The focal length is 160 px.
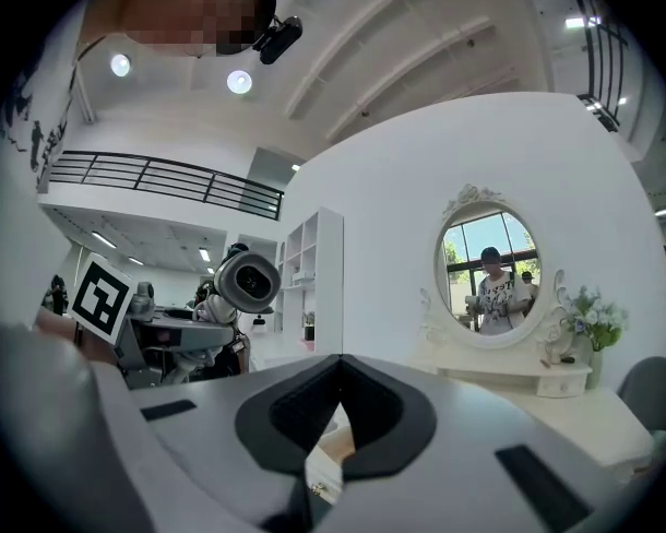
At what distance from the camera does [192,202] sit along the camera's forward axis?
2499 millimetres

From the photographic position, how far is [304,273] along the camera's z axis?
1180 millimetres

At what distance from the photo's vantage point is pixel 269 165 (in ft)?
13.186

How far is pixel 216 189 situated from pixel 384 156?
330.3 cm

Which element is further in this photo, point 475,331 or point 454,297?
point 454,297

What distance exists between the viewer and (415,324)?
2.463 feet

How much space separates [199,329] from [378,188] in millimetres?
1256

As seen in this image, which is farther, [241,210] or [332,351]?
[241,210]

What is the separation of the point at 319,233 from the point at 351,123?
4.957m

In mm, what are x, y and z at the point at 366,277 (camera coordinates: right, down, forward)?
(225, 78, 1098)

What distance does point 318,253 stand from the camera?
1.227 m

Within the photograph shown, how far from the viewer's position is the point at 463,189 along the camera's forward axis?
60.3 centimetres

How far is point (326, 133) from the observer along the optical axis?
15.227 ft

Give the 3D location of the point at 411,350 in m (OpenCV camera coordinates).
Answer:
(0.400, 0.431, 0.742)

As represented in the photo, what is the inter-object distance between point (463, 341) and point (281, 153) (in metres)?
5.305

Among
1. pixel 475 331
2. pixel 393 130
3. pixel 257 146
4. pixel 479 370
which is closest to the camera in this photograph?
pixel 479 370

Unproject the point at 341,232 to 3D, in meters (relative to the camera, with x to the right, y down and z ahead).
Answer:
(0.069, -0.295, 1.396)

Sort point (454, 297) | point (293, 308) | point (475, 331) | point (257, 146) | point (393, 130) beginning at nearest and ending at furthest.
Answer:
point (475, 331), point (454, 297), point (393, 130), point (293, 308), point (257, 146)

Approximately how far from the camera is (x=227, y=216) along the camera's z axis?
281.7 cm

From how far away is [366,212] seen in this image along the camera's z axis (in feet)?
3.906

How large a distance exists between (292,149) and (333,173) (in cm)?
352.1

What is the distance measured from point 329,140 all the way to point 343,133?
502mm

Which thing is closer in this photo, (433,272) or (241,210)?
(433,272)
